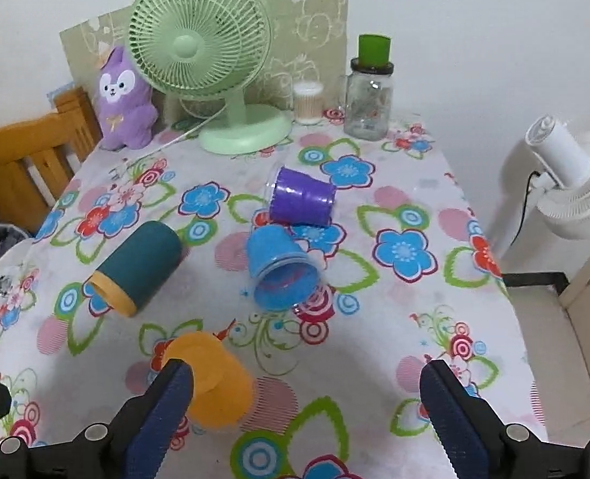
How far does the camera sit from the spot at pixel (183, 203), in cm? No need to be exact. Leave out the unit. 47
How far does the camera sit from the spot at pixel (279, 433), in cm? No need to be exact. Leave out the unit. 25
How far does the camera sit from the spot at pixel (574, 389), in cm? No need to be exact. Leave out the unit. 86
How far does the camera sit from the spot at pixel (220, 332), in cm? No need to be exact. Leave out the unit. 32
